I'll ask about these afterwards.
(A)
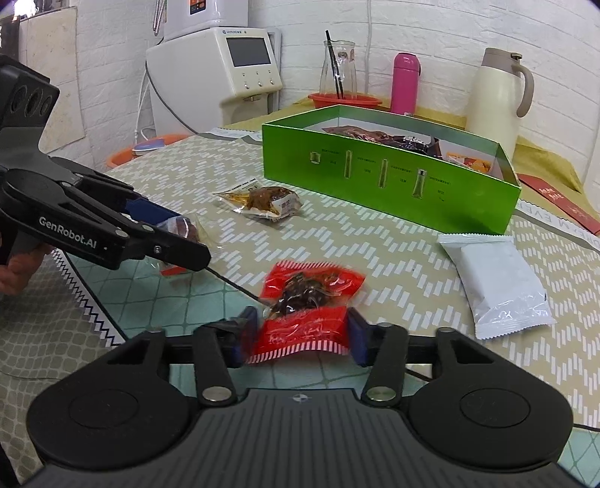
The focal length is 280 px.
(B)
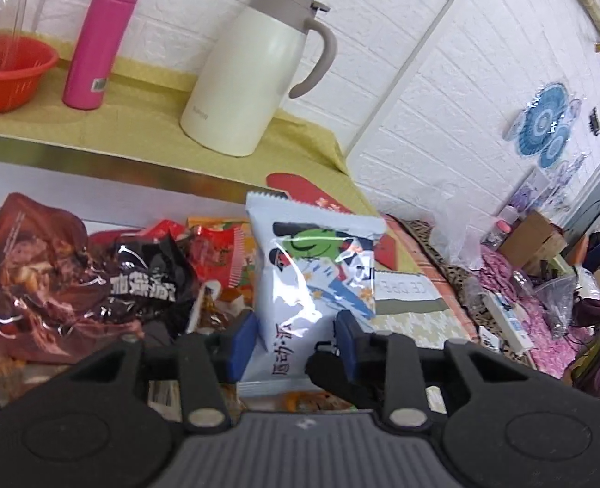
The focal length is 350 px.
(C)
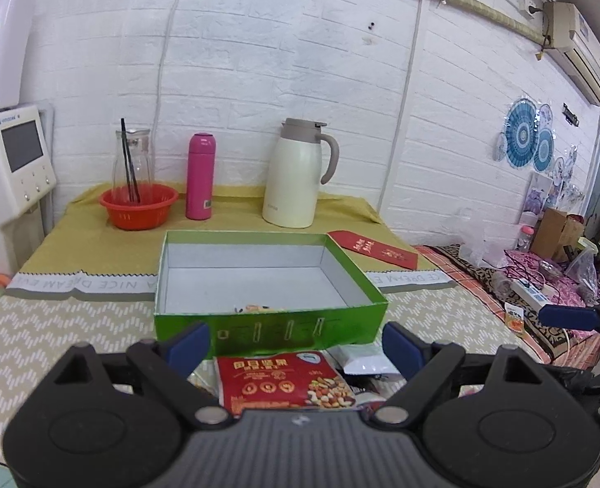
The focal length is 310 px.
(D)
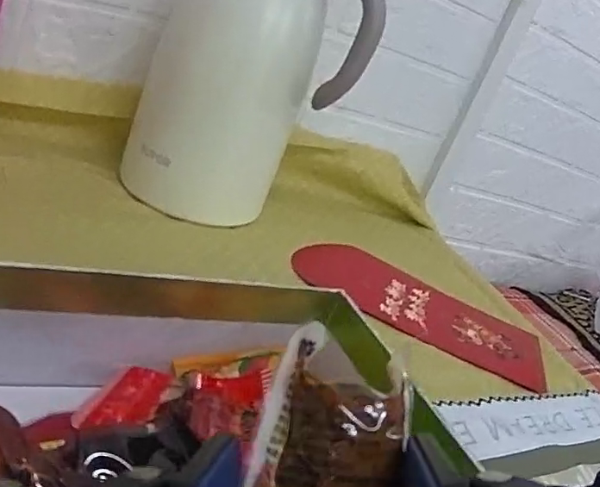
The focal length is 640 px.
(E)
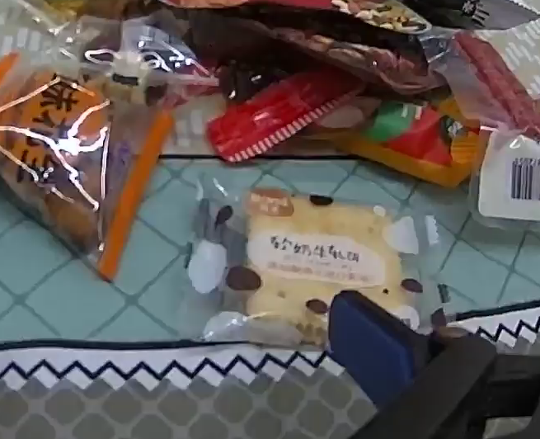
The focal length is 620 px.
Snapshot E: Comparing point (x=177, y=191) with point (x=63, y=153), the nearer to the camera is point (x=63, y=153).
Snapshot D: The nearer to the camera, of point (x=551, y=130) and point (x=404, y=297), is point (x=404, y=297).
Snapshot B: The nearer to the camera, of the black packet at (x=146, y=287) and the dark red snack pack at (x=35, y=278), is the dark red snack pack.
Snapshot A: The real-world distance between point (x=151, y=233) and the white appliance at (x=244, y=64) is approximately 73.3 cm.
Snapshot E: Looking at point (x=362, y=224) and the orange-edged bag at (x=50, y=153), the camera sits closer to the orange-edged bag at (x=50, y=153).
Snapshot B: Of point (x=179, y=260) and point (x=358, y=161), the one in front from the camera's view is point (x=179, y=260).
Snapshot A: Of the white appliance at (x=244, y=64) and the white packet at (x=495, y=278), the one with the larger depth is the white appliance.
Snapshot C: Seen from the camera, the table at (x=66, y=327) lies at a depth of 30.7 cm.
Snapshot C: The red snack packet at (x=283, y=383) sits 27.9 cm from the camera.
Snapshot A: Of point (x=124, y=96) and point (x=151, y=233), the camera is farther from point (x=124, y=96).
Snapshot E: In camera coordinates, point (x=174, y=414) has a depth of 17.2 cm.
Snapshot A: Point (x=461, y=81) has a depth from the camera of 53.6 cm.
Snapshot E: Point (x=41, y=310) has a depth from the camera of 18.6 cm.
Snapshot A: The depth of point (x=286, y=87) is 82.0 cm.
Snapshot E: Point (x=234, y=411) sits 17.7 cm from the camera.
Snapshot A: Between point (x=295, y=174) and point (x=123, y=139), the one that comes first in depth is point (x=295, y=174).
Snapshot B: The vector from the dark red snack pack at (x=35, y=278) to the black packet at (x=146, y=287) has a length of 6.8 cm.
